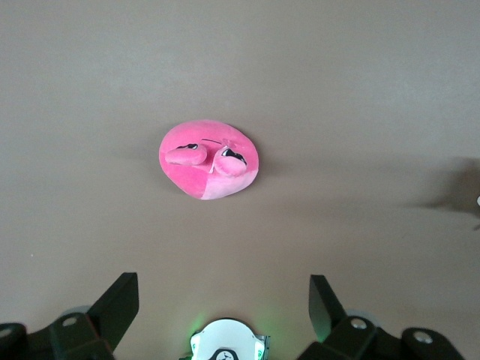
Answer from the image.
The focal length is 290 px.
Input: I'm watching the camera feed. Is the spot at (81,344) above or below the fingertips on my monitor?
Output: Below.
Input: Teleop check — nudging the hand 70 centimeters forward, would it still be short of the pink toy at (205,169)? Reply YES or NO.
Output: NO.
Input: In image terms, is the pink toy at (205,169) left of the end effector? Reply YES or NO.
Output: YES.
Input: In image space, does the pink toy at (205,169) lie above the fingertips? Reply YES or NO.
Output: YES.
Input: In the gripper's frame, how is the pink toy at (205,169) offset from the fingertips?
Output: Left 4.9 centimeters; up 5.6 centimeters; forward 31.4 centimeters.
